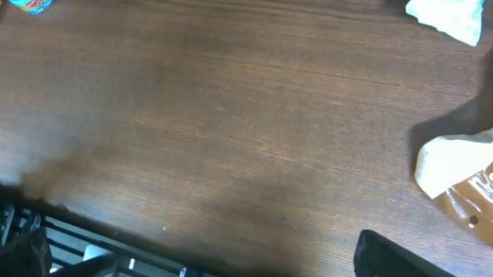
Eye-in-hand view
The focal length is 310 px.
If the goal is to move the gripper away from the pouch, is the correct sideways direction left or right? Left
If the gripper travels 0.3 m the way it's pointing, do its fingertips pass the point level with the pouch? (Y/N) Y
